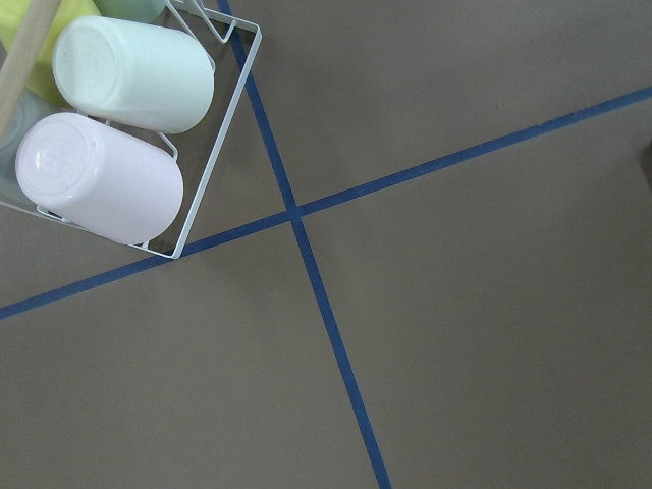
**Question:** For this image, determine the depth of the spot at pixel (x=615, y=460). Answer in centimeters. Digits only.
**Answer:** 38.9

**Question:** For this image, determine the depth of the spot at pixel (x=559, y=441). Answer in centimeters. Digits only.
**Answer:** 39.3

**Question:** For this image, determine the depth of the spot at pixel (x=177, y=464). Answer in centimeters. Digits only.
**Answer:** 40.3

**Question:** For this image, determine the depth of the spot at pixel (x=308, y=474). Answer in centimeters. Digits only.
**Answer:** 39.8

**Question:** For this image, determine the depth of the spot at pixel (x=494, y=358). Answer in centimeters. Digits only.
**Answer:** 40.2

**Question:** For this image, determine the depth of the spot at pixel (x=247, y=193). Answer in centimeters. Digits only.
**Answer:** 42.8

